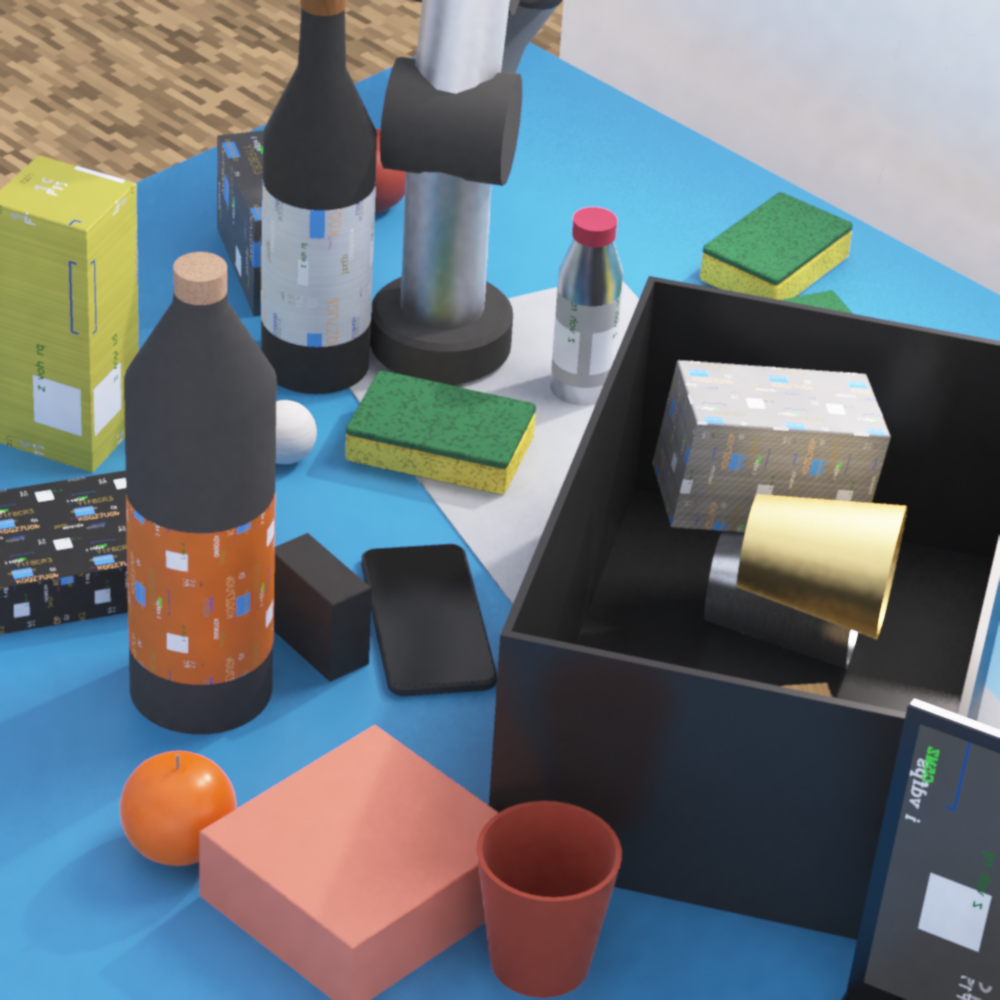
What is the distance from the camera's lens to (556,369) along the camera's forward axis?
2358 mm

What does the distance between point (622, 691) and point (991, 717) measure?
1.081ft

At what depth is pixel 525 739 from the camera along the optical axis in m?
1.934

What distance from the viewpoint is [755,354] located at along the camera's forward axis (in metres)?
2.197

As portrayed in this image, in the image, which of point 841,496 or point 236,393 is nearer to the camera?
point 236,393

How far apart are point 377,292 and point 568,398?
160 millimetres

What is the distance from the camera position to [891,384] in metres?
2.184

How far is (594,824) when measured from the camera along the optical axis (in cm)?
190.5

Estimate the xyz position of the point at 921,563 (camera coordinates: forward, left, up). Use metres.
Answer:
(2.237, -0.276, -0.042)

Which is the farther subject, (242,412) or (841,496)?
(841,496)

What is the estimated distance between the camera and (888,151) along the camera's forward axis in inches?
105.01

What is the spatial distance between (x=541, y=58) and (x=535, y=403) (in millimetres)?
479

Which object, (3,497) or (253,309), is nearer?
(3,497)

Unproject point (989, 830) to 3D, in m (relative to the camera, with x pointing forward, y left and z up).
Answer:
(1.827, -0.262, -0.177)

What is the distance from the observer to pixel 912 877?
73.30 inches

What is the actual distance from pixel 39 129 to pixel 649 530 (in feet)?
6.645

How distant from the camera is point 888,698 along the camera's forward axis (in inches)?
83.71
